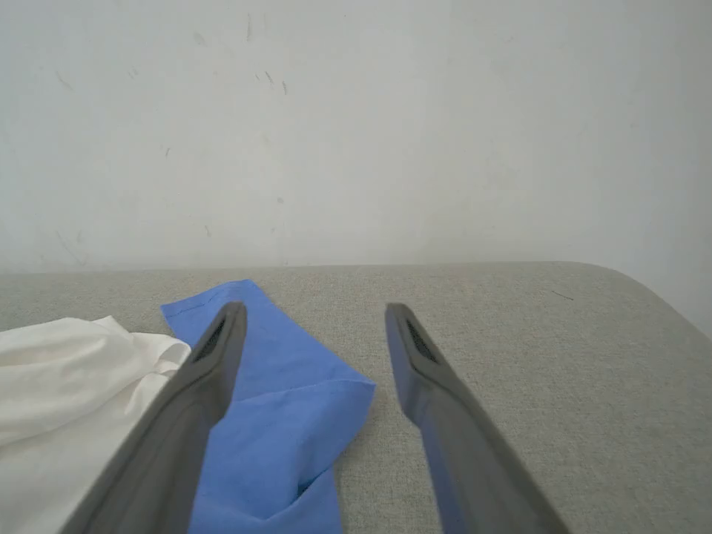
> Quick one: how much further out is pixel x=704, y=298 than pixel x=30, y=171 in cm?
The extra depth of pixel x=704, y=298 over pixel x=30, y=171 is 15.3 centimeters.
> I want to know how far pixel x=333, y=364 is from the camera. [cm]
The distance between the lens and pixel x=333, y=364 is 29.6 centimeters.
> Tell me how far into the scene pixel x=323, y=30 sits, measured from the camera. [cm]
By my estimate, pixel x=323, y=30 is 42.5 centimeters from the camera.
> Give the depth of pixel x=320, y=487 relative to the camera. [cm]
The estimated depth of pixel x=320, y=487 from the camera is 20.2 centimeters.
